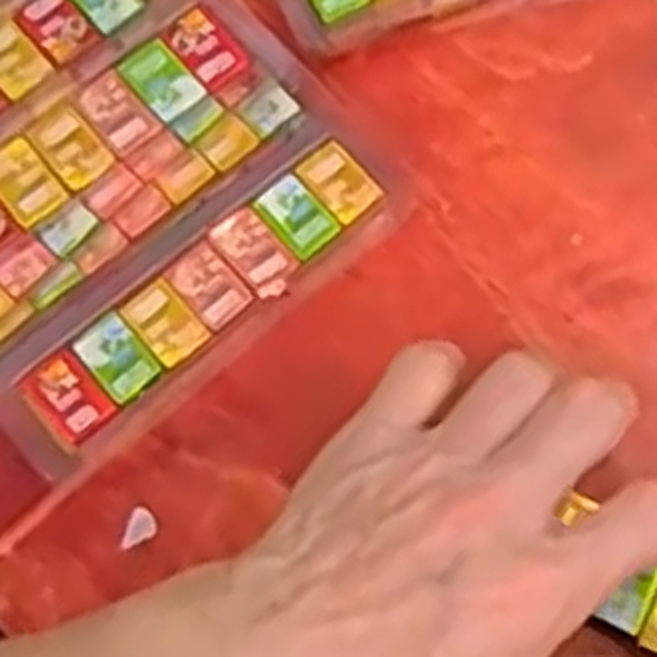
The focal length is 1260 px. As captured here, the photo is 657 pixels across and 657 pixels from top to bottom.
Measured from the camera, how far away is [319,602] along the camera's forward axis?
31.5cm

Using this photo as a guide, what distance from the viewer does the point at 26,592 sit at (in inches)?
15.46

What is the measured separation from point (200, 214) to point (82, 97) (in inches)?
2.01

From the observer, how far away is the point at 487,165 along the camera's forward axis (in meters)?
0.41

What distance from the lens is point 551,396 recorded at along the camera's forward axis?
0.33m

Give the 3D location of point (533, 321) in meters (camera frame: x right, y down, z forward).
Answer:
(0.065, -0.002, 0.396)

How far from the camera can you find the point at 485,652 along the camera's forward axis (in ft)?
1.01

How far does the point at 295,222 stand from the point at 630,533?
0.14 m

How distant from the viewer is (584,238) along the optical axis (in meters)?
0.40

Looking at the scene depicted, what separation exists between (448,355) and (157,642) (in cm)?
10.4

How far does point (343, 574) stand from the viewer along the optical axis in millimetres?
318

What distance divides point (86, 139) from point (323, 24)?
0.268ft

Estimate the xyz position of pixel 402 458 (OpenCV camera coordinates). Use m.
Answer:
(0.020, 0.034, 0.333)

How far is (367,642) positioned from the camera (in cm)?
30.7

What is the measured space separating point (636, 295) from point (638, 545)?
3.96 inches

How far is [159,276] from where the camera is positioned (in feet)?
1.30

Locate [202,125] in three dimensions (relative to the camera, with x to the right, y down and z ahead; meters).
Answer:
(-0.039, -0.064, 0.401)

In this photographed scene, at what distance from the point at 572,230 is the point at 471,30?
80mm
